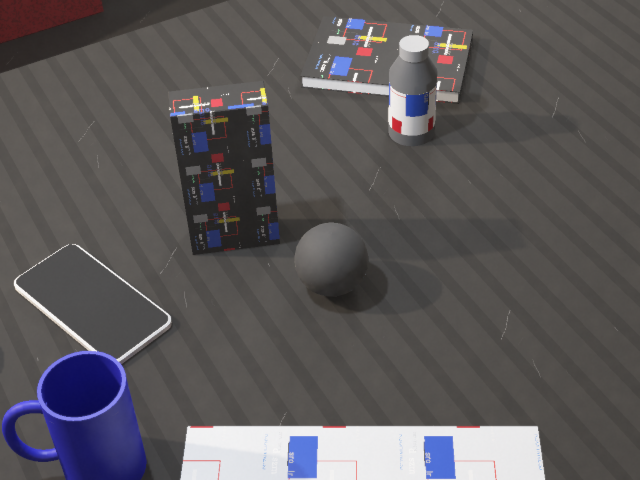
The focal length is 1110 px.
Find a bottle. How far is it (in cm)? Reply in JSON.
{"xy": [412, 93], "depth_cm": 116.0}
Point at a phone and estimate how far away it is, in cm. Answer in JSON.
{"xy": [93, 303], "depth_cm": 104.8}
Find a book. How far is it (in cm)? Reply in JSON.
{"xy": [374, 50], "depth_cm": 131.1}
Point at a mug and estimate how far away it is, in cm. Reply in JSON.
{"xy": [90, 437], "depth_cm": 84.3}
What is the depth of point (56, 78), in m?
1.32
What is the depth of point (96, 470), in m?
0.87
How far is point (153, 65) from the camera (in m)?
1.33
